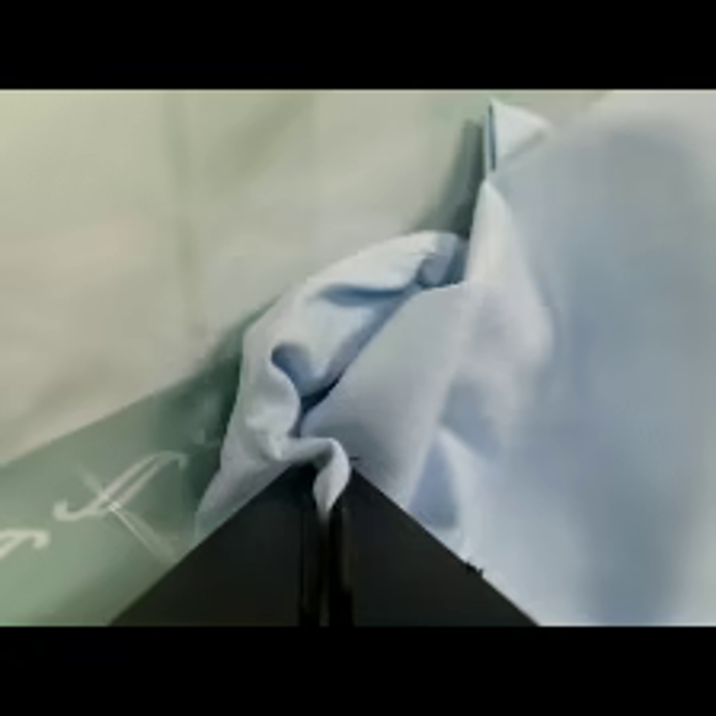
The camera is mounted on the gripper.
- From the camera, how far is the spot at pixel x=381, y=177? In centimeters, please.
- Roughly 18.8 cm.
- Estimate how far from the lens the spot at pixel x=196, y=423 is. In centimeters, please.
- It's 17.3 cm away.
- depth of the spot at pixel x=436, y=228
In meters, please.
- Somewhere near 0.214 m.
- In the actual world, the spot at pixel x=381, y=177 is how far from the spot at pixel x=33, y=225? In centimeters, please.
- Estimated: 9.0 cm.
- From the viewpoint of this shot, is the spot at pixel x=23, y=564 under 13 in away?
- yes
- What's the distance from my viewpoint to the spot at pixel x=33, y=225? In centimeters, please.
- That's 12.8 cm.
